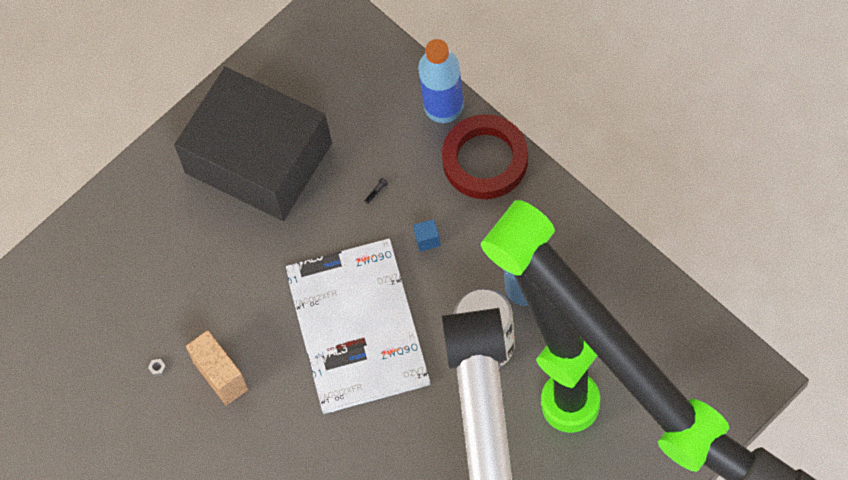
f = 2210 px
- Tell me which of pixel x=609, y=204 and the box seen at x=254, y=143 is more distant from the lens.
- Pixel x=609, y=204.
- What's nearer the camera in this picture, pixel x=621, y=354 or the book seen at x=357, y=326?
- Pixel x=621, y=354.
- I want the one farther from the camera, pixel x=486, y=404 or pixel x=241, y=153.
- Pixel x=241, y=153.
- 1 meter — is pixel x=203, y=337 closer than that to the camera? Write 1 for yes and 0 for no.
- 0
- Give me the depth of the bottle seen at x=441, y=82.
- 2.89 meters.
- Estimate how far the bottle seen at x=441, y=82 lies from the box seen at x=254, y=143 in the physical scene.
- 0.26 meters.
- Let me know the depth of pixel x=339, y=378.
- 2.84 meters.
